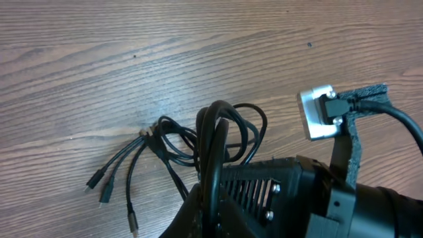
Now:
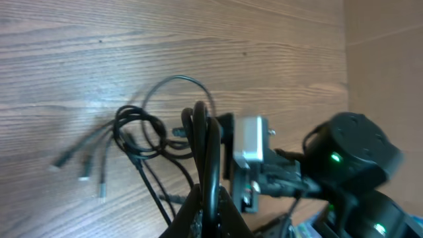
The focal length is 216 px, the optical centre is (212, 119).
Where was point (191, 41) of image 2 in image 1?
[239, 40]
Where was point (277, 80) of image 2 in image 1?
[357, 72]
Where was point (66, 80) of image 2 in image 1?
[102, 106]
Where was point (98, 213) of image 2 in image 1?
out of view
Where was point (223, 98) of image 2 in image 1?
[286, 105]
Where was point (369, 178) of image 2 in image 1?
moved
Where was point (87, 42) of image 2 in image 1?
[121, 60]
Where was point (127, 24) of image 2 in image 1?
[163, 32]
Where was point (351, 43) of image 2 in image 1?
out of view
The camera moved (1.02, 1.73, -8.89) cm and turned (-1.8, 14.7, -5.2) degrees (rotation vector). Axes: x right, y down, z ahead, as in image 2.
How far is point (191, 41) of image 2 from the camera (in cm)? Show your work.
Match in image 1: (239, 40)
Lens distortion: small
Corrected for the turn = (239, 40) rotated by (1.8, -14.7, 5.2) degrees = (191, 33)
Shift in y = 33 - 41 = -8 px, too small to triangulate
Depth by eye ≈ 45.5 cm
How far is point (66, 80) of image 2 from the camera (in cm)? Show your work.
Match in image 1: (102, 106)
Lens distortion: small
Corrected for the turn = (102, 106) rotated by (1.8, -14.7, 5.2) degrees = (22, 81)
Shift in x = 22 - 66 = -44 px
Pixels from centre = 22 - 212 = -190 px
Depth = (focal length * move right - pixels from centre * move ahead) / shift = (216 * 1.02 - (-190) * (-8.89)) / (-44) = (220.32 - 1689.1) / (-44) = -1468.78 / (-44) = 33.4 cm
